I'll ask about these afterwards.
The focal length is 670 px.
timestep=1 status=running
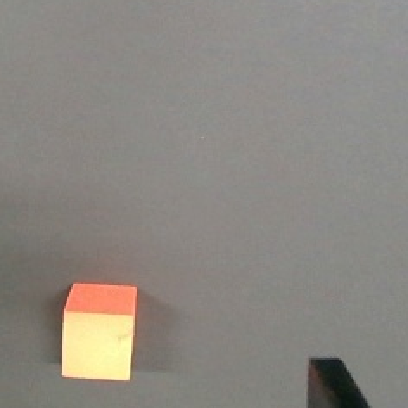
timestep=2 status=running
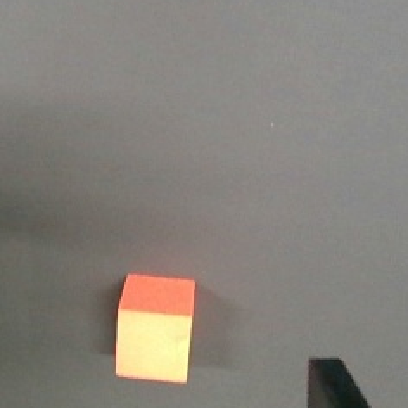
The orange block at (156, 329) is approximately 2.4 inches in width.
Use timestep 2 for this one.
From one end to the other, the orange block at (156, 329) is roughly 3.4 inches.
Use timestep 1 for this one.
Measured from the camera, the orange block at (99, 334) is 22.7 inches away.
